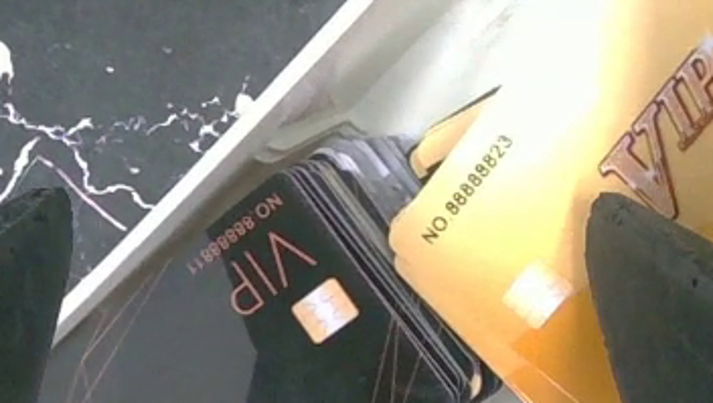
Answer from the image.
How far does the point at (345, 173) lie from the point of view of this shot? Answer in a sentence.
The distance from the camera to the point at (345, 173) is 18.2 cm.

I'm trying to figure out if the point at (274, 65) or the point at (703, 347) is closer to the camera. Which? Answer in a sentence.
Of the two, the point at (274, 65) and the point at (703, 347), the one nearest the camera is the point at (703, 347).

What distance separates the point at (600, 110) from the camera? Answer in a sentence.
The depth of the point at (600, 110) is 15.2 cm.

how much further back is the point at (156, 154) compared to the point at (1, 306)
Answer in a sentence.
Along the optical axis, the point at (156, 154) is offset behind the point at (1, 306) by 12.9 cm.

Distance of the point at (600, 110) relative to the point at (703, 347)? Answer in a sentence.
The straight-line distance between the point at (703, 347) and the point at (600, 110) is 5.5 cm.

